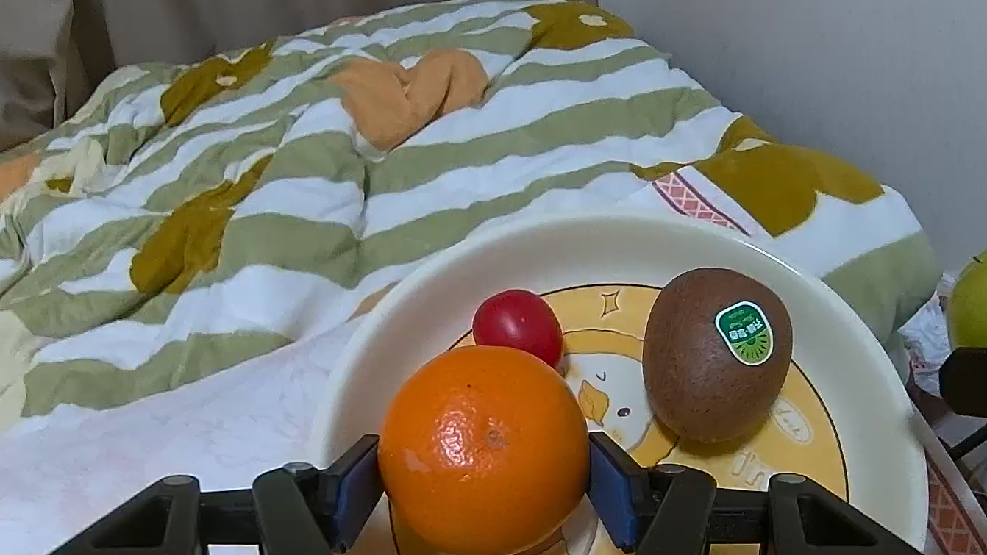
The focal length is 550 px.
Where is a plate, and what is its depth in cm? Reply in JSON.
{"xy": [845, 424], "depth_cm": 16.9}
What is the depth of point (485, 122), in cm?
67.3
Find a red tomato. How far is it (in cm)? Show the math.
Location: (514, 317)
Endpoints: (477, 310), (562, 335)
Apparent size = sqrt((562 - 477)^2 + (335 - 310)^2) = 89 px
Real size: about 3.1 cm
Depth = focal length * real size / apparent size = 550 * 3.1 / 89 = 19.2 cm
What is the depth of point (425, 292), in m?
0.200
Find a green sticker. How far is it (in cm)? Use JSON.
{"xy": [743, 324], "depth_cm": 16.0}
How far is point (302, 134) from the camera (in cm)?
59.9
